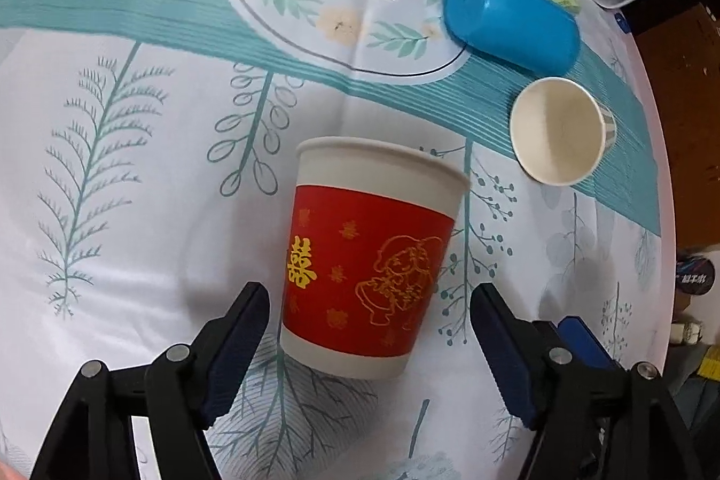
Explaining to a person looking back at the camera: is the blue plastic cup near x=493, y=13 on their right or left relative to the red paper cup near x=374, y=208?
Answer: left
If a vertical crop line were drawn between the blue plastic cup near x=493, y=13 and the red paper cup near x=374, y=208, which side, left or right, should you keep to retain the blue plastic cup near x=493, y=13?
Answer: right
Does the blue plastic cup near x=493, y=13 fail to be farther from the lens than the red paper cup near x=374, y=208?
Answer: no
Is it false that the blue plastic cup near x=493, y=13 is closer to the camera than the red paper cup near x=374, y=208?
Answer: yes
